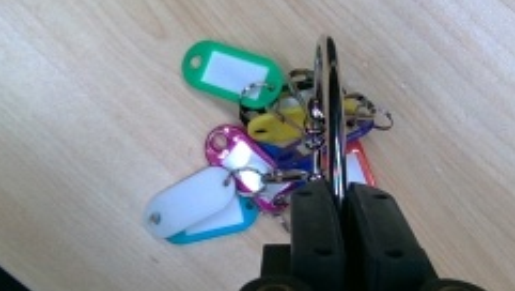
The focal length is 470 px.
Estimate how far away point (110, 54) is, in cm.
20.6
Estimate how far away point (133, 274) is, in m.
0.23
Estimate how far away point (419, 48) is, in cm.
21.1
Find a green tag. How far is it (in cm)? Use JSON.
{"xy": [223, 71], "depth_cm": 20.3}
